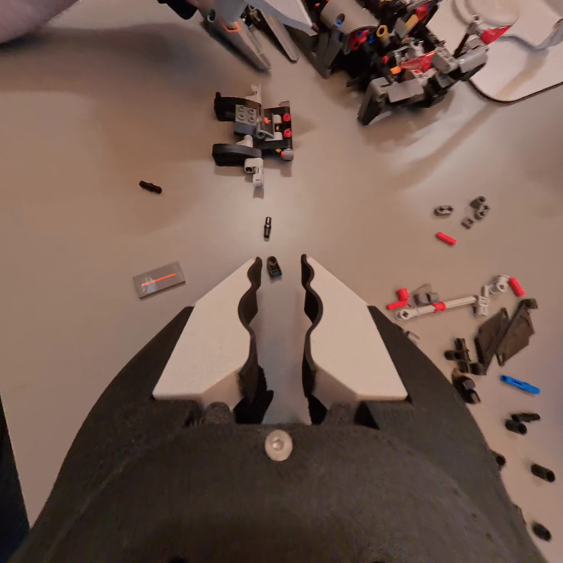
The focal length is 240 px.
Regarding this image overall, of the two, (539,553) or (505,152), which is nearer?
(539,553)

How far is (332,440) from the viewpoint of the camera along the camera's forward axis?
50 millimetres

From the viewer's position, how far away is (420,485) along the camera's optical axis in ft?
0.14

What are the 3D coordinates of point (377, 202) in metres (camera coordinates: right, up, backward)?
(0.082, 0.067, -0.201)

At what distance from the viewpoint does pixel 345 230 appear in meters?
0.19

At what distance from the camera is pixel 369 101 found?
20.1cm

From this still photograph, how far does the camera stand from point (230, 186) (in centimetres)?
19.4

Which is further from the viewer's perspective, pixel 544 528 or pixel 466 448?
pixel 544 528

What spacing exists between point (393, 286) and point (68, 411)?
23.3 cm

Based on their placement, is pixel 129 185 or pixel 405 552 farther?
pixel 129 185

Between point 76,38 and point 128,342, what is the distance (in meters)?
0.29

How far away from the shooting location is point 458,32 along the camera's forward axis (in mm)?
258

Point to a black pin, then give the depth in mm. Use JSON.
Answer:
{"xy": [267, 226], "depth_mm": 181}

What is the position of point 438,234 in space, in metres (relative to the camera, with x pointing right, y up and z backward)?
(0.128, 0.039, -0.193)

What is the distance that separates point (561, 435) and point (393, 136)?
0.862 feet

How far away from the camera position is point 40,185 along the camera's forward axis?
18.1 centimetres

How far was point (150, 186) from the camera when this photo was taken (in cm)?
18.2

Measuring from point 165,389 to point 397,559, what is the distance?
0.190 feet
